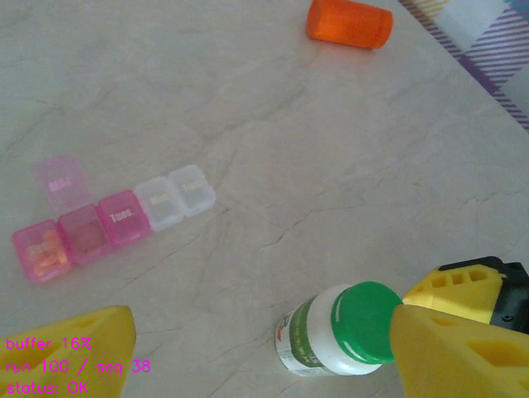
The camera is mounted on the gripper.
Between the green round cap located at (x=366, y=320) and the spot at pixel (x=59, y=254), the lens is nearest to the green round cap located at (x=366, y=320).
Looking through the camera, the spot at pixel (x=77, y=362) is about 6.6 cm away.
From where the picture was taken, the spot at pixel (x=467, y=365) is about 6.1 cm away.
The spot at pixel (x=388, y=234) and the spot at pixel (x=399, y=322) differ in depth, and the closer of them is the spot at pixel (x=399, y=322).
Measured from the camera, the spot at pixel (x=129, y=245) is 25.7 cm away.
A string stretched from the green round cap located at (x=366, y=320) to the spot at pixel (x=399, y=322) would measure 8.1 cm.
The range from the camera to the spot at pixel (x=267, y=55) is 41.5 cm.
